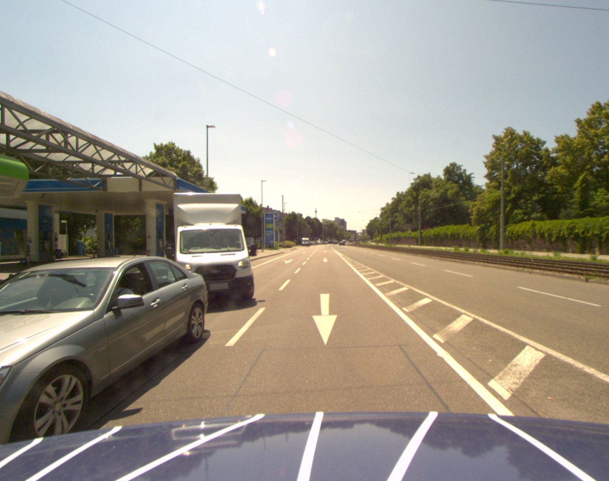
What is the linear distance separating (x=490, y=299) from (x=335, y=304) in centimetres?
413

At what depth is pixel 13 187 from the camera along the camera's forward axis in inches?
415

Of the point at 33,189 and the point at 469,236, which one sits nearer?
the point at 33,189

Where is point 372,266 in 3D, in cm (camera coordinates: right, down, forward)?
(417, 158, 2011)

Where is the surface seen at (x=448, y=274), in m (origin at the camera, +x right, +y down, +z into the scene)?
(6.76, 1.57, 15.35)

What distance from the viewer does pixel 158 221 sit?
86.1ft

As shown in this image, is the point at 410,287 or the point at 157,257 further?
the point at 157,257

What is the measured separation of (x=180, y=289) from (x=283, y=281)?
8987 mm

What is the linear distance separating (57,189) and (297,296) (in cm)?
1949

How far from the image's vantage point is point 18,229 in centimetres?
3114

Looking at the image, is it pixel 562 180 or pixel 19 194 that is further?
pixel 562 180

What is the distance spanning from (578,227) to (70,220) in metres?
53.9

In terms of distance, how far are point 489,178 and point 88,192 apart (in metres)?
44.0

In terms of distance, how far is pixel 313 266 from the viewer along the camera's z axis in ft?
72.5

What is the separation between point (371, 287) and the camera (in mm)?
11629

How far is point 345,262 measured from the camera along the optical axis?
78.8 feet

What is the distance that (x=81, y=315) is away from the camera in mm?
3583

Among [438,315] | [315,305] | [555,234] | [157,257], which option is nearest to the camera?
[438,315]

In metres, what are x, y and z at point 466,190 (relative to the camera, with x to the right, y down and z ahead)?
(35.70, -10.89, 72.04)

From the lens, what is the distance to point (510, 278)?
43.5ft

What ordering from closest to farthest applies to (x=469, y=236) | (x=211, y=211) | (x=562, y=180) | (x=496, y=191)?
(x=211, y=211)
(x=562, y=180)
(x=496, y=191)
(x=469, y=236)

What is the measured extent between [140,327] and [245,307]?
520 centimetres

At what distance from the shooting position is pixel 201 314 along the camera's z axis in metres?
5.68
